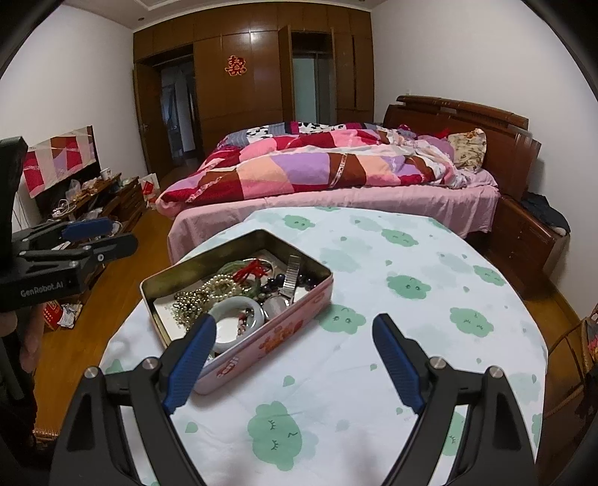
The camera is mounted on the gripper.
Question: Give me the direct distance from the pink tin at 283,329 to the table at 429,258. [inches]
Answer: 10.3

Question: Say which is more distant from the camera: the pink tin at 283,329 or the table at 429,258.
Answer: table

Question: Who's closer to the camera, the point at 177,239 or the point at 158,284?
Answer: point at 158,284

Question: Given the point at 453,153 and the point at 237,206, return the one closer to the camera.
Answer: point at 237,206

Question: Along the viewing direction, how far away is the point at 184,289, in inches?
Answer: 11.4

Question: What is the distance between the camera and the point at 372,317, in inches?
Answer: 10.0

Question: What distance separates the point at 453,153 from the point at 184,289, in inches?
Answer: 68.6

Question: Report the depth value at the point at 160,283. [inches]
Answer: 10.1

